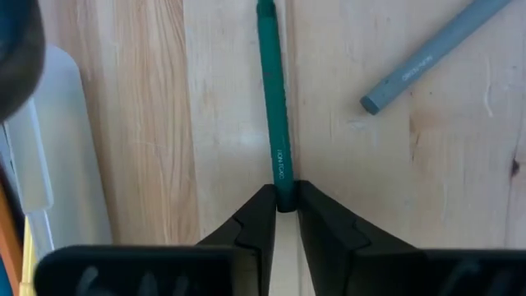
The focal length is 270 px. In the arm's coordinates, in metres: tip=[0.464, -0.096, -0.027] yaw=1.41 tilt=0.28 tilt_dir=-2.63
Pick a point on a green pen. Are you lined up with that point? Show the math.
Green pen: pixel (283, 168)
Where the gripper would land: (289, 197)
Offset right in the image ~ 0.001 m
Offset up in the image ~ 0.018 m
Image right, in the arm's axes = (cos(yaw), sin(yaw)) = (cos(1.41), sin(1.41)) = (0.160, 0.987)
Image up, in the arm's axes = (-sin(yaw), cos(yaw)) = (-0.987, 0.160)
Move = offset right * image right + offset up * image up = 0.001 * (0.160, 0.987) + 0.018 * (-0.987, 0.160) = (-0.018, 0.004) m
Target = tip + move = (0.464, -0.096) + (-0.018, 0.004) = (0.446, -0.092) m
Distance to move = sqrt((-0.018)**2 + 0.004**2) = 0.018 m
Lined up (within 0.02 m)? 0.018 < 0.02, so yes
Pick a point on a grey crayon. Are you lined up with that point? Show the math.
Grey crayon: pixel (479, 11)
Where the gripper would land: (289, 197)
Offset right in the image ~ 0.049 m
Offset up in the image ~ 0.059 m
Image right, in the arm's axes = (cos(yaw), sin(yaw)) = (cos(1.41), sin(1.41)) = (0.160, 0.987)
Image up, in the arm's axes = (-sin(yaw), cos(yaw)) = (-0.987, 0.160)
Move = offset right * image right + offset up * image up = 0.049 * (0.160, 0.987) + 0.059 * (-0.987, 0.160) = (-0.050, 0.058) m
Target = tip + move = (0.464, -0.096) + (-0.050, 0.058) = (0.414, -0.038) m
Distance to move = sqrt((-0.050)**2 + 0.058**2) = 0.077 m
Lined up (within 0.02 m)? 0.077 >= 0.02, so no
